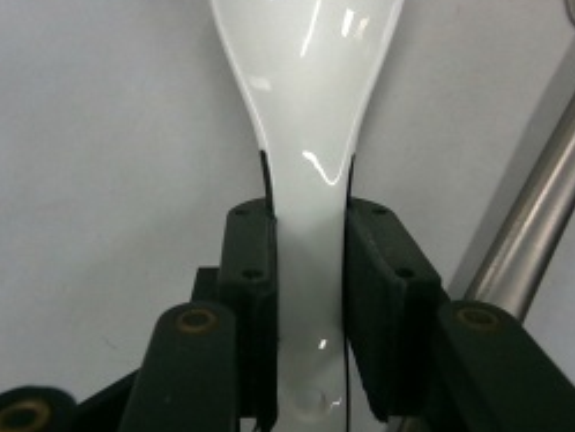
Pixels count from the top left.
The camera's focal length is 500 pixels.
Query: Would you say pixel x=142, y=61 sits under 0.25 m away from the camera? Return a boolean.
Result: true
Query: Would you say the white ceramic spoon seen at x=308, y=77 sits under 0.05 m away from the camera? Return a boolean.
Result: false
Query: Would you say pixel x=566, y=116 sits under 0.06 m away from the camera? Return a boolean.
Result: false
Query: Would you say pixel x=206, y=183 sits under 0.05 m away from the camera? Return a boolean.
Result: false
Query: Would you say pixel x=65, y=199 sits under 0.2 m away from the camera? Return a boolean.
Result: true
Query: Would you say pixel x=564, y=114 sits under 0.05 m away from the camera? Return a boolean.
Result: false
